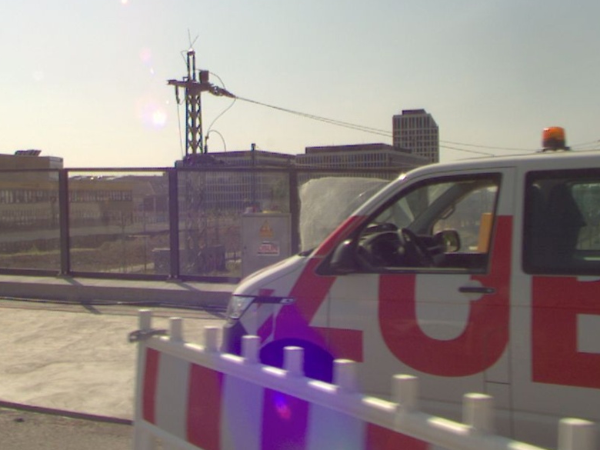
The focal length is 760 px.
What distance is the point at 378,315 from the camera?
484 cm

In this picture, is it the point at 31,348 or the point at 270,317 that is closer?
the point at 270,317

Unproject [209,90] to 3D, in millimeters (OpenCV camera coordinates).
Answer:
(-3008, -4231, 24419)

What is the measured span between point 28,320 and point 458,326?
7.30 metres

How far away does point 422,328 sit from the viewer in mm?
4668

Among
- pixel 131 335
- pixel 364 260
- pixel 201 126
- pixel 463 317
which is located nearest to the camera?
pixel 463 317

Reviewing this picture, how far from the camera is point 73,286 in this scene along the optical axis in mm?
11898

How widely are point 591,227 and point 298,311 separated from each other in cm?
184

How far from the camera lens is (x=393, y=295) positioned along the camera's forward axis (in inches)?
189

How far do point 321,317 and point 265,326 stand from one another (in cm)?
42

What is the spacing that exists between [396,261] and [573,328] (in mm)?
1418

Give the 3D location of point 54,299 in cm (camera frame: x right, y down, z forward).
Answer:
(-400, 116, 1189)

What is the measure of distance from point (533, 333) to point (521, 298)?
194 mm

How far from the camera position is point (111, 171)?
12526mm

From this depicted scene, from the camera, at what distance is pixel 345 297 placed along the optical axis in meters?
4.94

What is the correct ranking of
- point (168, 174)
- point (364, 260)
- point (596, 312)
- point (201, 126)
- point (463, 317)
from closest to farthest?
point (596, 312), point (463, 317), point (364, 260), point (168, 174), point (201, 126)

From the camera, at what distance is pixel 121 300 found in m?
11.8

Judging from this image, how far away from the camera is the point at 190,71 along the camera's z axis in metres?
23.7

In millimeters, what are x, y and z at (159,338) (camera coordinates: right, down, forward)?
(-1734, 1331, 9109)

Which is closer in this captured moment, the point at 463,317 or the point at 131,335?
the point at 463,317

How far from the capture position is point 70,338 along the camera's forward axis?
9.01 metres

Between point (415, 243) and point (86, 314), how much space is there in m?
6.90
